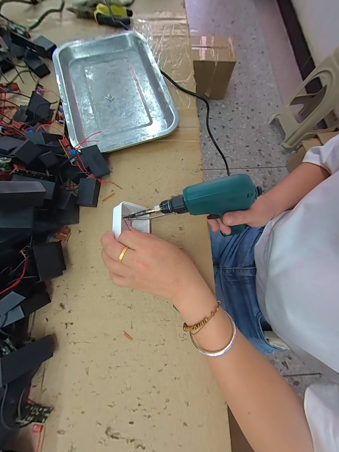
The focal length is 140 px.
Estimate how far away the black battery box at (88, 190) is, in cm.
25.3
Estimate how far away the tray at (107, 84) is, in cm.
30.3
